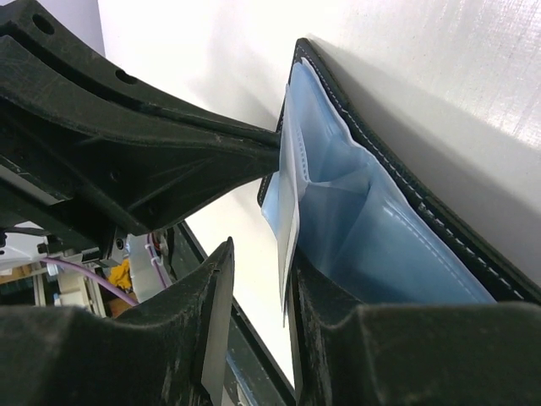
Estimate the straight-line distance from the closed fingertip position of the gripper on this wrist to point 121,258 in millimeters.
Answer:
71

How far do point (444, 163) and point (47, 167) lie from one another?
0.461ft

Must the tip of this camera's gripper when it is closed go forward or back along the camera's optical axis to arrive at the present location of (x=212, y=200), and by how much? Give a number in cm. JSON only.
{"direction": "forward", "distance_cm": 2.6}

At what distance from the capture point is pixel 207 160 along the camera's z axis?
0.154 m

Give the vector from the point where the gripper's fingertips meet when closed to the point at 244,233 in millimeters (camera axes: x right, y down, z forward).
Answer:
(-15, 1, 101)

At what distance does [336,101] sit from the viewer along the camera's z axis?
0.424 ft

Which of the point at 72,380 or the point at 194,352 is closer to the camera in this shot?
the point at 72,380

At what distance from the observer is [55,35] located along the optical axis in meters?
0.122

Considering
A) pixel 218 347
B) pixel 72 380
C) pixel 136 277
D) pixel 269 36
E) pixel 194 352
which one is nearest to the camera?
pixel 72 380

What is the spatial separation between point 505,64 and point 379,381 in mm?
95

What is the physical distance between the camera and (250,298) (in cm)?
26.8

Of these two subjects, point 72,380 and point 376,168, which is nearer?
point 72,380

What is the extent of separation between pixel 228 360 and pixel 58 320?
359 millimetres

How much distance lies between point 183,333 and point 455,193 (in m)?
0.093

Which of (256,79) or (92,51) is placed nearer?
(92,51)

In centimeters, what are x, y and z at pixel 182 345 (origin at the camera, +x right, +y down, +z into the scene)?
(-1.7, 2.6, 6.2)

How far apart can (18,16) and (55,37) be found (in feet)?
0.038

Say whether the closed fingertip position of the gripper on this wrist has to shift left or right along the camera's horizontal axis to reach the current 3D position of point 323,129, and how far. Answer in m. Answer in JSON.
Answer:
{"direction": "right", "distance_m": 0.026}

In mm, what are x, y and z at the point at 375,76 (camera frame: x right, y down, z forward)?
(38, -48, 123)

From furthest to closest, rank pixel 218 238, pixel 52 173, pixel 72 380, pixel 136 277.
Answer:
1. pixel 136 277
2. pixel 218 238
3. pixel 52 173
4. pixel 72 380

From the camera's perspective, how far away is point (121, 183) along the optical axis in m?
0.148

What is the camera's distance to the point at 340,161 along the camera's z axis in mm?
129

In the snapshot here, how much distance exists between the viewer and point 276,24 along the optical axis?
165mm

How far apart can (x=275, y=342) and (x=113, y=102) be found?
19.4 centimetres

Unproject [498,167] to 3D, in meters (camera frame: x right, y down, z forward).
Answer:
(0.065, -0.011, 0.095)

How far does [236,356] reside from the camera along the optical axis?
1.097 ft

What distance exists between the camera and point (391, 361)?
0.101ft
